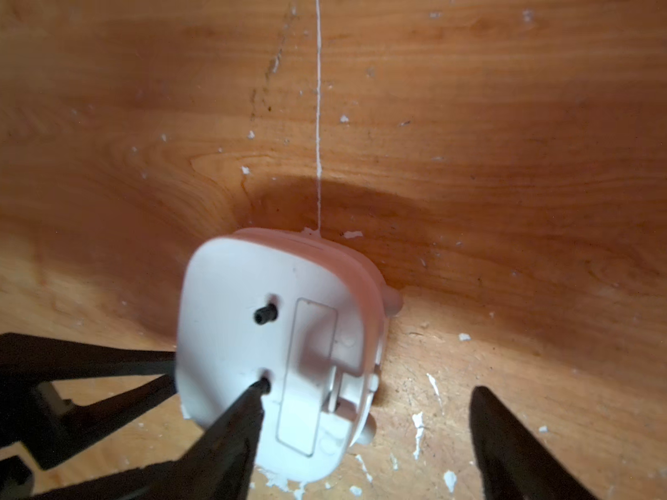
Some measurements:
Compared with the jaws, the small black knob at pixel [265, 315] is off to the left.
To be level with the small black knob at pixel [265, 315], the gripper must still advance two centimetres.
